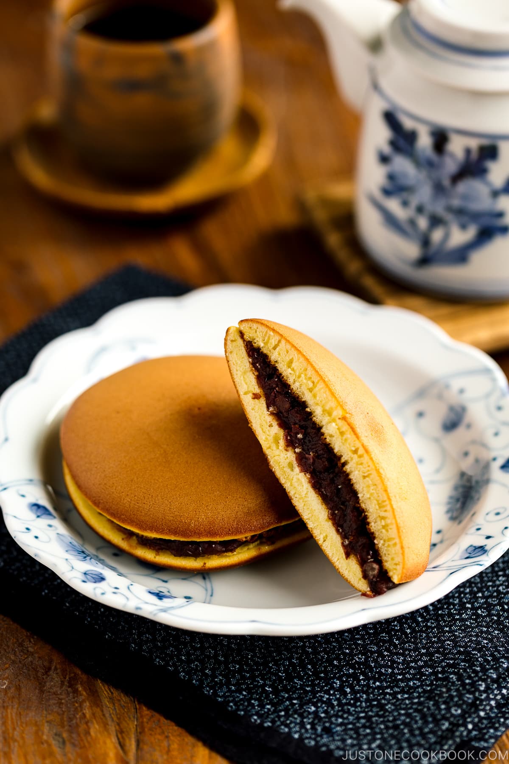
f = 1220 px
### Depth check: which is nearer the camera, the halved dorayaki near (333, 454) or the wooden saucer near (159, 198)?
the halved dorayaki

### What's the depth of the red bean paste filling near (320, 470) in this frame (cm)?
37.0 centimeters

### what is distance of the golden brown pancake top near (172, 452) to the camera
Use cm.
38.3 centimeters

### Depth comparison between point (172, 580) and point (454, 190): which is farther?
point (454, 190)

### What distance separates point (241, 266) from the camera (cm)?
55.9 centimeters

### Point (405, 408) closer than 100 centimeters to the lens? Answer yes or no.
yes

